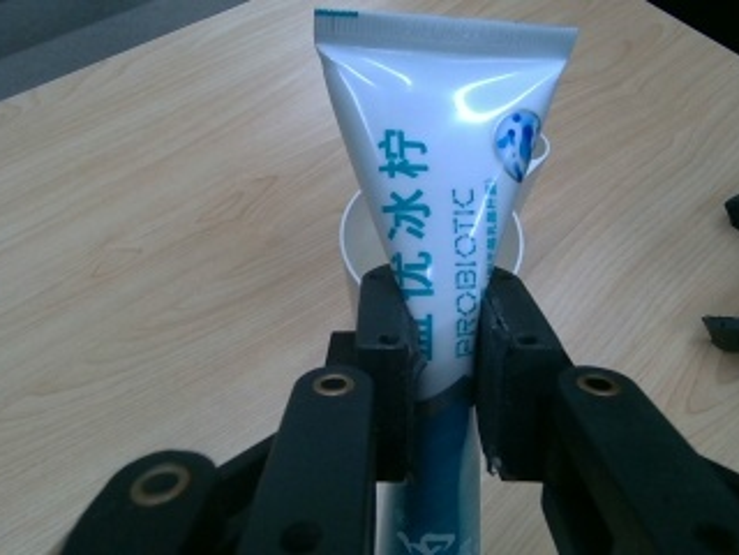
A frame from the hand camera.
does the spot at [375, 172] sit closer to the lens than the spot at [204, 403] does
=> Yes
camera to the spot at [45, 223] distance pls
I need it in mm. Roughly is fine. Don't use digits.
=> Three hundred twenty-nine millimetres
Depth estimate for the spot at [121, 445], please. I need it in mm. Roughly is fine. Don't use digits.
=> Two hundred sixty millimetres
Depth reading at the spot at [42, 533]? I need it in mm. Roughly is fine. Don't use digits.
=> Two hundred forty-one millimetres
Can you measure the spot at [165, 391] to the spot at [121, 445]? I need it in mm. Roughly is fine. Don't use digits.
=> Thirty-three millimetres
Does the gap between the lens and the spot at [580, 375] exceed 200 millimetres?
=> No
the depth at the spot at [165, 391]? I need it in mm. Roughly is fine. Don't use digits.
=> Two hundred seventy-four millimetres
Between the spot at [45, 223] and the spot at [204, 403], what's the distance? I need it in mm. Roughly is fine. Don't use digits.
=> One hundred sixty-nine millimetres
